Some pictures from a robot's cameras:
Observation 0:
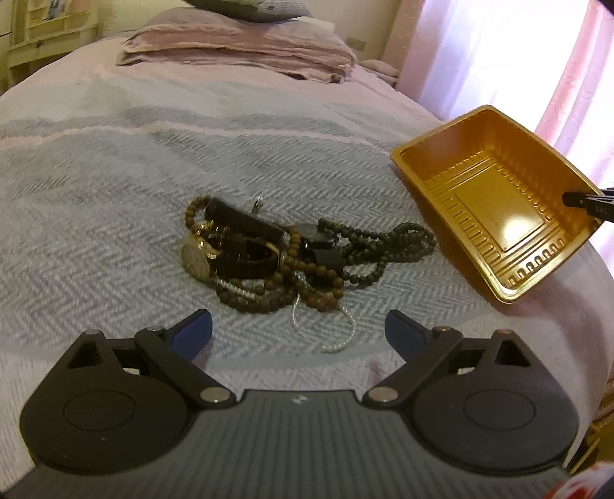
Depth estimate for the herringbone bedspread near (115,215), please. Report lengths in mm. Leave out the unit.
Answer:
193
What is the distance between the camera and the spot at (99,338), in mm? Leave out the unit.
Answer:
76
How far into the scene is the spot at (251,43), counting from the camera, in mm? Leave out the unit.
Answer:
668
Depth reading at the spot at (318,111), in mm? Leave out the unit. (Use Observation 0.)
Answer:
465
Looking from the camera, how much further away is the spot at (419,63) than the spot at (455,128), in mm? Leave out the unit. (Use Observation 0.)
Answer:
1119
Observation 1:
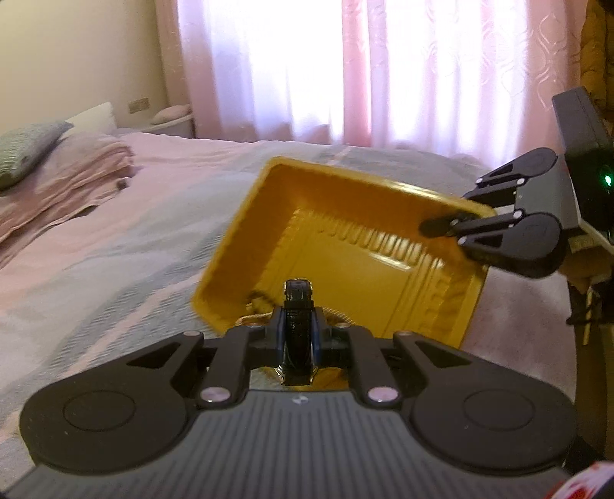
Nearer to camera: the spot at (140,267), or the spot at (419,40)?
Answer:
spot at (140,267)
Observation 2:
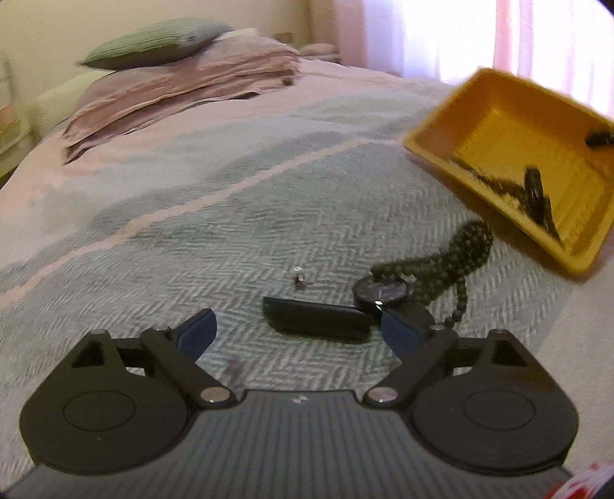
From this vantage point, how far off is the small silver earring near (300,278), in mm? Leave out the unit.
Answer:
216
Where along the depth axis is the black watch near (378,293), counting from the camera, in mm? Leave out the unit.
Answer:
193
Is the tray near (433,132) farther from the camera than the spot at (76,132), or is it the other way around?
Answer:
spot at (76,132)
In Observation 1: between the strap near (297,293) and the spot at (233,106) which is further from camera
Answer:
spot at (233,106)
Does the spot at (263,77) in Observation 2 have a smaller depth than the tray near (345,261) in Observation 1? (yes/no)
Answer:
No.
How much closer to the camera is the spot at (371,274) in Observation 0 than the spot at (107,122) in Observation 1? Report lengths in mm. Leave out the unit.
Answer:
1116
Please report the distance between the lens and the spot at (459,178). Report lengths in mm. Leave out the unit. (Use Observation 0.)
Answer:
363
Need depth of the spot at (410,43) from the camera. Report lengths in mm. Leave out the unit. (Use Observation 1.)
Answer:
838
